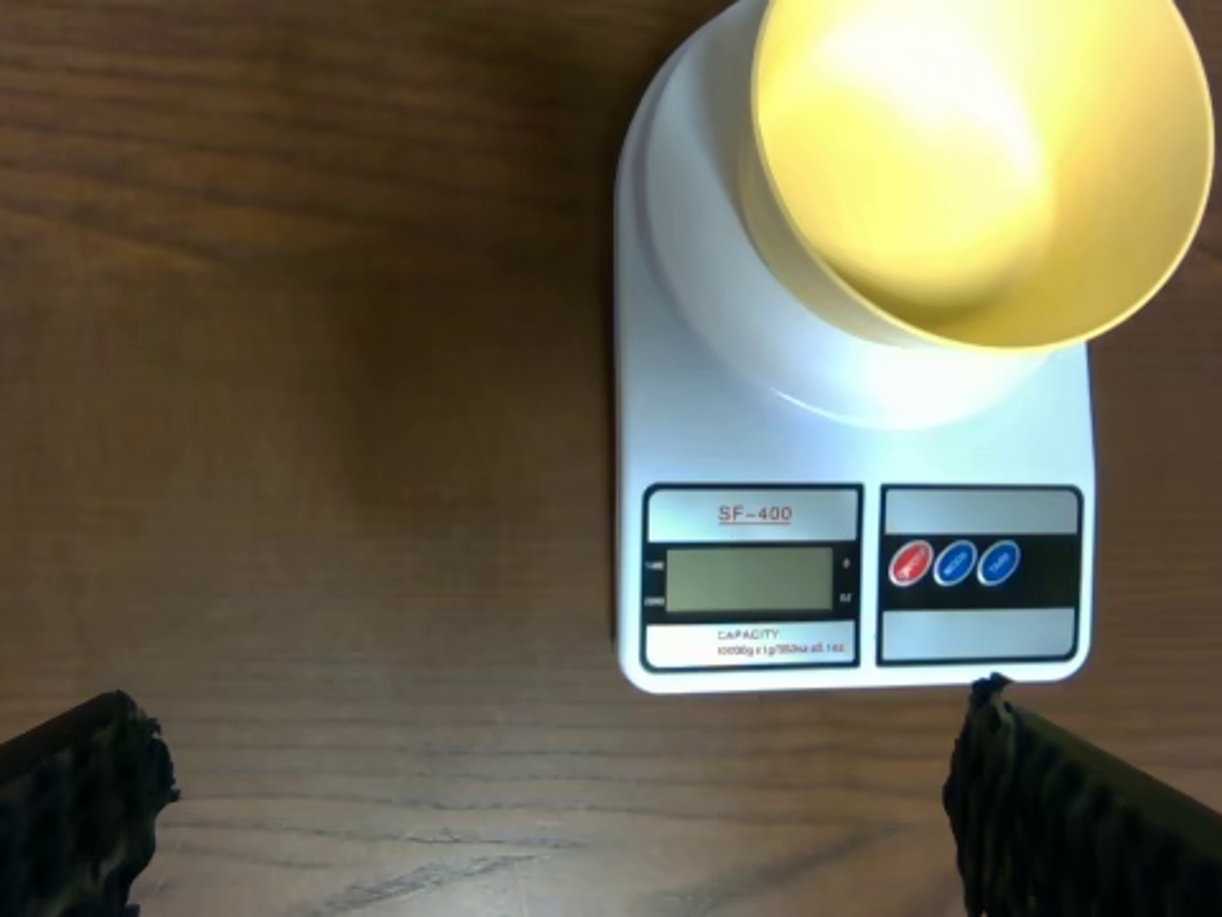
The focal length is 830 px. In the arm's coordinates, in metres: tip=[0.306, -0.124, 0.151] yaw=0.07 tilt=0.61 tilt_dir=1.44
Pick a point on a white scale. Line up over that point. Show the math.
White scale: pixel (856, 475)
Spot straight below the gripper: (483, 639)
Offset right in the picture ~ 0.109 m
Offset up in the picture ~ 0.051 m
Picture right, in the arm's axes = (cos(yaw), sin(yaw)) = (cos(0.07), sin(0.07)) = (0.998, 0.070)
Picture up, in the arm's axes = (-sin(yaw), cos(yaw)) = (-0.070, 0.998)
Move = offset right * picture right + offset up * picture up = 0.109 * (0.998, 0.070) + 0.051 * (-0.070, 0.998) = (0.105, 0.059) m
Target = tip + move = (0.306, -0.124) + (0.105, 0.059) = (0.411, -0.065) m
Length of the move = sqrt(0.105**2 + 0.059**2) = 0.120 m
Already lined up (within 0.02 m)? 0.120 >= 0.02, so no
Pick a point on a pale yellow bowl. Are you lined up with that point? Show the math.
Pale yellow bowl: pixel (976, 156)
Spot straight below the gripper: (483, 639)
Offset right in the picture ~ 0.137 m
Offset up in the picture ~ 0.143 m
Picture right, in the arm's axes = (cos(yaw), sin(yaw)) = (cos(0.07), sin(0.07)) = (0.998, 0.070)
Picture up, in the arm's axes = (-sin(yaw), cos(yaw)) = (-0.070, 0.998)
Move = offset right * picture right + offset up * picture up = 0.137 * (0.998, 0.070) + 0.143 * (-0.070, 0.998) = (0.127, 0.152) m
Target = tip + move = (0.306, -0.124) + (0.127, 0.152) = (0.433, 0.028) m
Length of the move = sqrt(0.127**2 + 0.152**2) = 0.198 m
Lined up (within 0.02 m)? 0.198 >= 0.02, so no
